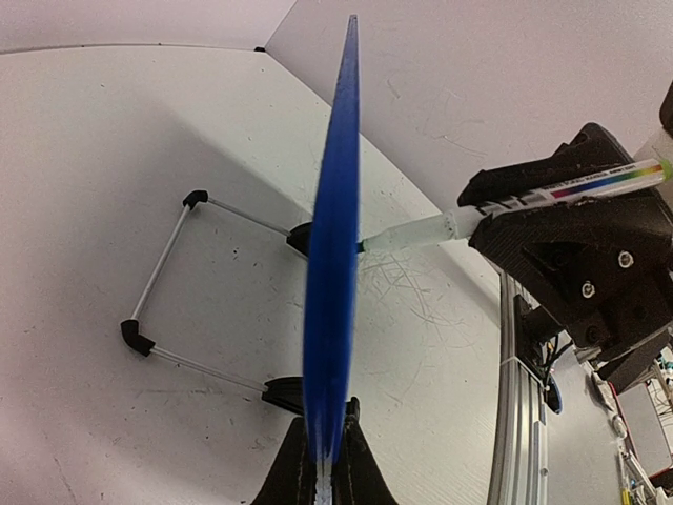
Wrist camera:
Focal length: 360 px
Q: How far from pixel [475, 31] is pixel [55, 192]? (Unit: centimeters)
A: 72.1 cm.
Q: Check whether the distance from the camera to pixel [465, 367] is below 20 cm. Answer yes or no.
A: No.
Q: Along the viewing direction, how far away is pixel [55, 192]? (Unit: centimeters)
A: 21.6 cm.
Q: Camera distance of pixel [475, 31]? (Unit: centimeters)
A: 57.4 cm.
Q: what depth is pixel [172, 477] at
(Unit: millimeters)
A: 157 mm.
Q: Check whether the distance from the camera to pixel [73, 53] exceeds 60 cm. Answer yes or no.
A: No.
